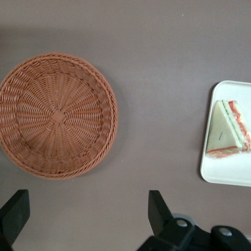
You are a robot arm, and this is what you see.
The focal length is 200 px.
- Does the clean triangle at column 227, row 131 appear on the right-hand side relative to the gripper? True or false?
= true
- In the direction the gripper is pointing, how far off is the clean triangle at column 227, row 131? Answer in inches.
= 11.7
